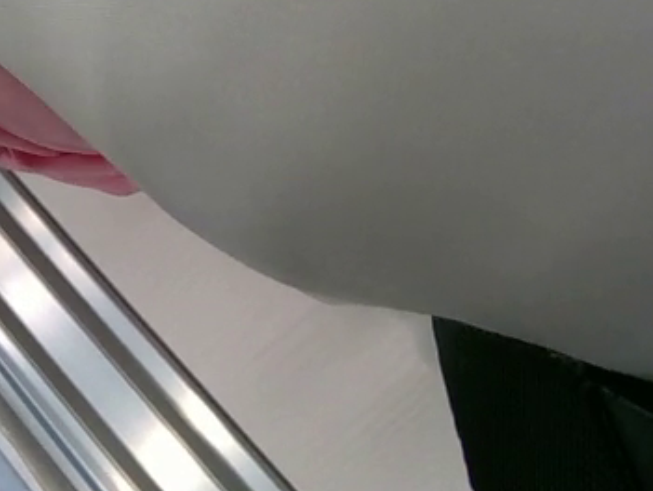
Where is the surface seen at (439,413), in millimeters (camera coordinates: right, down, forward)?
(36, 54, 246)

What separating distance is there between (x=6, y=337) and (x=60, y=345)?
2.7 centimetres

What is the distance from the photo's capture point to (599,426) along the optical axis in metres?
0.09

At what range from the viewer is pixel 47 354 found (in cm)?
28.7

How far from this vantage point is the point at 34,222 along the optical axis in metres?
0.28

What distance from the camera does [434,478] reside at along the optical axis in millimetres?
250

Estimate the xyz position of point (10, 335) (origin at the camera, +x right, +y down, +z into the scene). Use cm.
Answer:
(-13.1, 3.8, 29.2)

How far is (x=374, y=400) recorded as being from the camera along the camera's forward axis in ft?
0.83

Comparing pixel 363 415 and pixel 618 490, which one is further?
pixel 363 415

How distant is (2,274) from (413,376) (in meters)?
0.17

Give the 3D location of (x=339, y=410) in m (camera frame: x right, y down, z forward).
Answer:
(0.004, 0.056, 0.256)

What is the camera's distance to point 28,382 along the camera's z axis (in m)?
0.29

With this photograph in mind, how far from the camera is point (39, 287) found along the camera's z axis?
0.28 meters

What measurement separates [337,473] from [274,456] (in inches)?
0.91

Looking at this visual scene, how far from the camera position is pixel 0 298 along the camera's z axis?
29.1 cm

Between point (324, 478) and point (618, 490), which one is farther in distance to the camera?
point (324, 478)

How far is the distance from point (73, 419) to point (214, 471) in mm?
63

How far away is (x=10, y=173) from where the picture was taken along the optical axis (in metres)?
0.28

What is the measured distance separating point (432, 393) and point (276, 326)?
0.06m

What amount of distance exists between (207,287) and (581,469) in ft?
0.60
